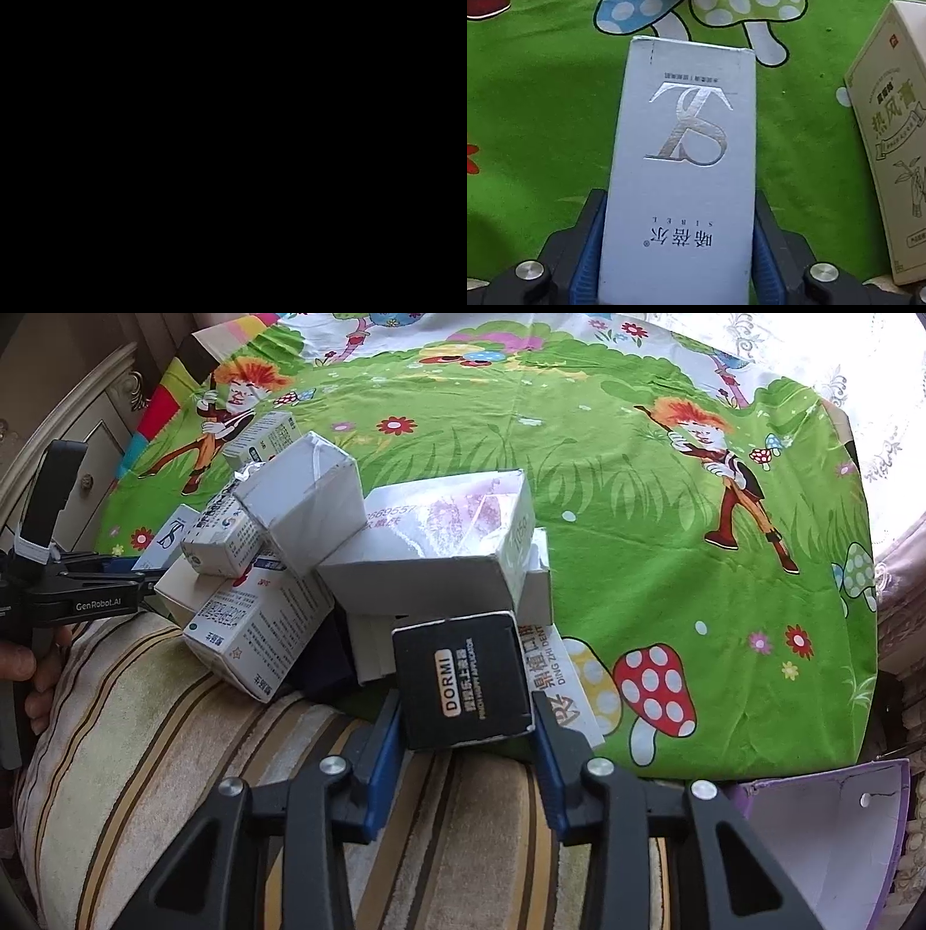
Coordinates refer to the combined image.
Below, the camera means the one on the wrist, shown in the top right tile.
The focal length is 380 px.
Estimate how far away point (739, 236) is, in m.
0.100
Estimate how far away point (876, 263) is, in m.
0.128
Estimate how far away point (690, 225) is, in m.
0.100
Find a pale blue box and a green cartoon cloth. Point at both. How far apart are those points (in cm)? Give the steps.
Pale blue box: pixel (681, 166), depth ≈ 10.6 cm
Green cartoon cloth: pixel (510, 105), depth ≈ 14.9 cm
Difference in the image plane ≈ 7.3 cm
Depth difference = 14.9 - 10.6 = 4.3 cm
Distance = √(difference in the image plane² + depth difference²) = √(7.3² + 4.3²) = 8.5 cm
